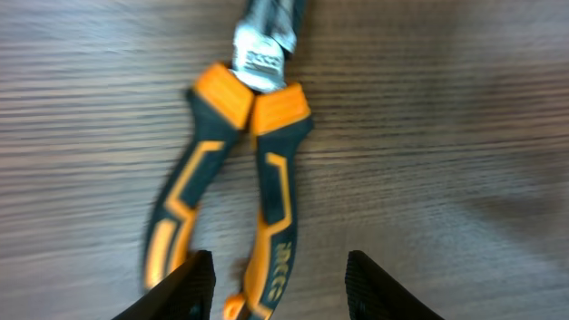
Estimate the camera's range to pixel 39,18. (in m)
0.10 m from the camera.
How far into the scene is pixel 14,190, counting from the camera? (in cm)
That's 12 cm.
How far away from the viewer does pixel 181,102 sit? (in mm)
About 116 mm from the camera.
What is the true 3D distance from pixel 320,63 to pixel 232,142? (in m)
0.05 m
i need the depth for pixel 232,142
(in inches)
4 in or so.
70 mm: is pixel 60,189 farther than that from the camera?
Yep.
